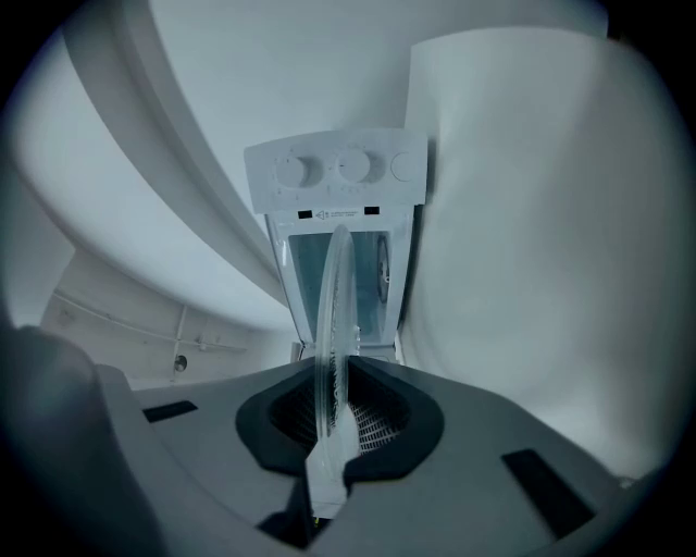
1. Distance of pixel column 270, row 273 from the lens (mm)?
1109 mm
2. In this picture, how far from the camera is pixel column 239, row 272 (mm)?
784 mm
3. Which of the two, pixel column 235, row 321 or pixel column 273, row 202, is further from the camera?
Pixel column 235, row 321
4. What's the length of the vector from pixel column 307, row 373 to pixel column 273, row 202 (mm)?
220 mm
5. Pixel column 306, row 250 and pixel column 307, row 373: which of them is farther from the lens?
Pixel column 306, row 250
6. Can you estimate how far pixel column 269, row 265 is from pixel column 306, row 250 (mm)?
849 mm
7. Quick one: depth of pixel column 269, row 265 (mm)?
1047 mm
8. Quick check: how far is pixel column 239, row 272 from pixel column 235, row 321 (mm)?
2036 mm
